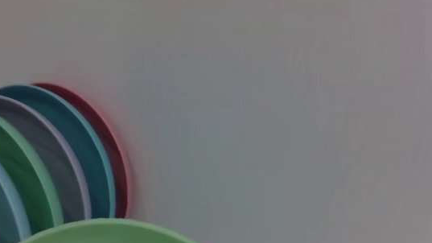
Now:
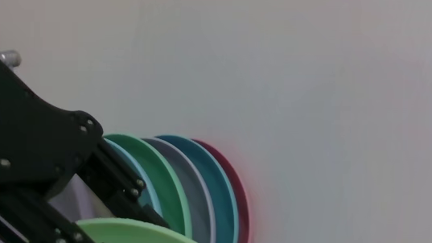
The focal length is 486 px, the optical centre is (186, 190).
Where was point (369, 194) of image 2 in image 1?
[229, 97]
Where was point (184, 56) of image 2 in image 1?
out of view
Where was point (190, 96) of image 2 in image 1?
[22, 36]
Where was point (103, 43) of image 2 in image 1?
out of view
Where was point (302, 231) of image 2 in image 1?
[177, 152]
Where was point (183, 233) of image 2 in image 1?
[43, 192]
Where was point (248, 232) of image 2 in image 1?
[124, 169]
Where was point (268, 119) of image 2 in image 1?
[110, 42]
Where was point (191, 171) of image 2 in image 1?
[37, 122]
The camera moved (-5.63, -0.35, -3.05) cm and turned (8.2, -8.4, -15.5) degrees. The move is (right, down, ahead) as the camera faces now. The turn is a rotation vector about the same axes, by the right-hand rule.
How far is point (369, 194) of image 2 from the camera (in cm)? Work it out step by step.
Match in image 1: (229, 97)
Lens distortion: small
With the camera's turn undone = (229, 97) rotated by (-8.2, 8.4, 15.5) degrees = (315, 190)
Disparity in x = 315 − 369 = -54 px
Pixels from centre = 315 − 186 = 129 px
Depth = (focal length × move right − pixels from centre × move ahead) / disparity = (486 × (-5.63) − 129 × (-3.05)) / (-54) = (-2736.18 − (-393.45)) / (-54) = -2342.73 / (-54) = 43.4 cm
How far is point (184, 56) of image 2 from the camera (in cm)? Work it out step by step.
Match in image 1: out of view, so can't triangulate
Depth by eye ≈ 55.2 cm
